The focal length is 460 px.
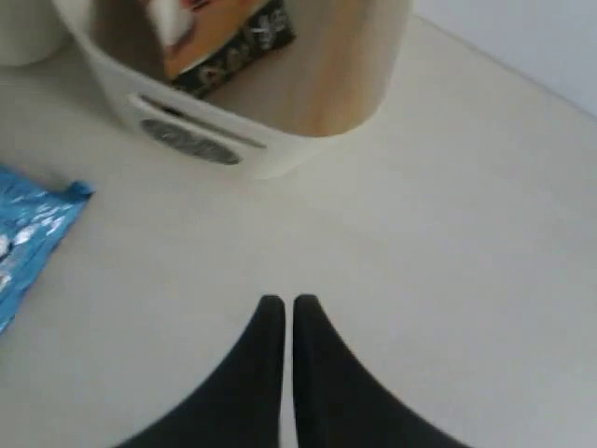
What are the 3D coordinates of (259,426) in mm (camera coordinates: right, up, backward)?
(-5, -30, -64)

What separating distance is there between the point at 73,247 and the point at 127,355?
84 mm

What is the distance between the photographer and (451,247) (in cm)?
40.4

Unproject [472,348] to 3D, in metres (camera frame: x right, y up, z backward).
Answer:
(0.147, -0.121, -0.390)

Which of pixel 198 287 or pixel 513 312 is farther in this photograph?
pixel 513 312

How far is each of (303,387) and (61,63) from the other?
34.4cm

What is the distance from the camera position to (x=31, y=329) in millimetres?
309

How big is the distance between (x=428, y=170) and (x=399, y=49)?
0.390ft

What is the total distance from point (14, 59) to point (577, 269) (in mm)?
499

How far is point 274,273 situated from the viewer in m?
0.359

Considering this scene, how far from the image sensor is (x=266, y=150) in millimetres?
266

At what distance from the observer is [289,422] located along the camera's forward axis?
337mm

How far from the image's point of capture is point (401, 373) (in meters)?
0.369

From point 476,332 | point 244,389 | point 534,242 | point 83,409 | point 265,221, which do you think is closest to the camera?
point 244,389

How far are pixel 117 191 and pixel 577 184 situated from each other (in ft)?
1.391

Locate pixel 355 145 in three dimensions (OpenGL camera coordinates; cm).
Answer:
(5.1, 5.2, -40.0)

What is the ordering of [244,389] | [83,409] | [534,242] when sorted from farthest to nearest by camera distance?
[534,242] → [83,409] → [244,389]

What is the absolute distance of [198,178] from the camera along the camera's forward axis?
1.173 ft

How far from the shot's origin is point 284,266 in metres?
0.362

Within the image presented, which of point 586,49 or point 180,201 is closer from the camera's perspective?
point 180,201

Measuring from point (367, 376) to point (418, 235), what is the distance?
33.0 cm

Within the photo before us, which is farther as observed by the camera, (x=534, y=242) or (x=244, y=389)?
(x=534, y=242)

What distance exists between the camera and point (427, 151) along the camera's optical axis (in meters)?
0.418
